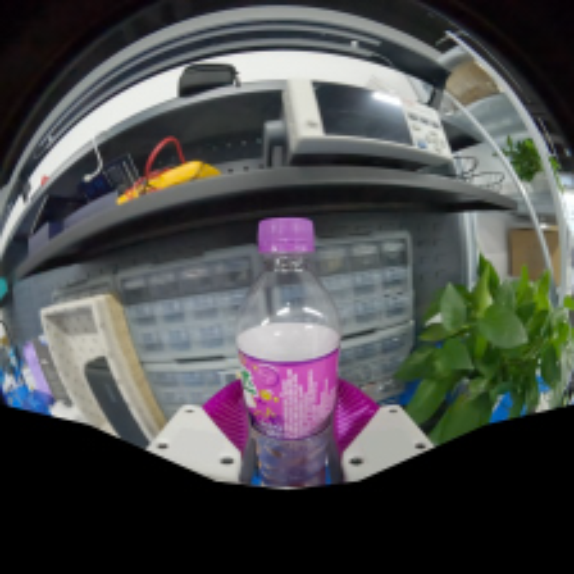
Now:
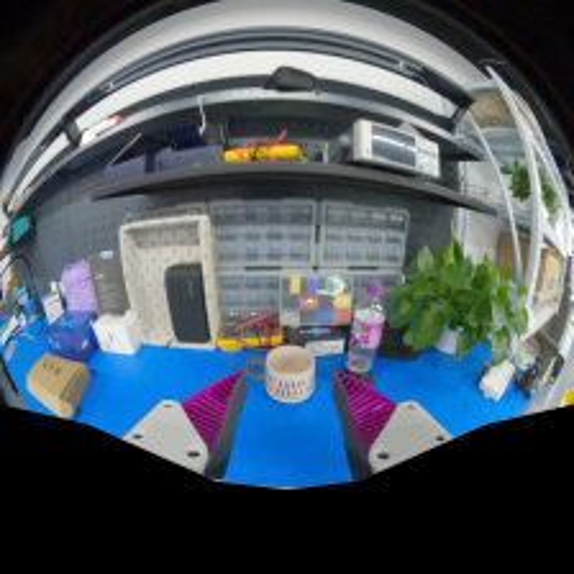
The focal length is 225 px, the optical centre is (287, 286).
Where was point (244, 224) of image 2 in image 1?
[160, 299]
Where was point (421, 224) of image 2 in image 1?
[424, 246]
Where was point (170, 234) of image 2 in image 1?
[86, 319]
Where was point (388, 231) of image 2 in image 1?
[383, 271]
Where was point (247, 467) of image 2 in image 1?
out of view
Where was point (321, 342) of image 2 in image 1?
hidden
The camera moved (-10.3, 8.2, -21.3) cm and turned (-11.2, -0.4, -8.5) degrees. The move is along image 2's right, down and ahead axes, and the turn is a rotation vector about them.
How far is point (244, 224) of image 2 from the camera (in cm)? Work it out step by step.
In image 1: (160, 299)
Lens distortion: too large to triangulate
Depth by eye: about 55.4 cm
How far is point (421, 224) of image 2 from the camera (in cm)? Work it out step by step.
In image 1: (424, 246)
Lens distortion: too large to triangulate
Depth by eye: about 74.7 cm
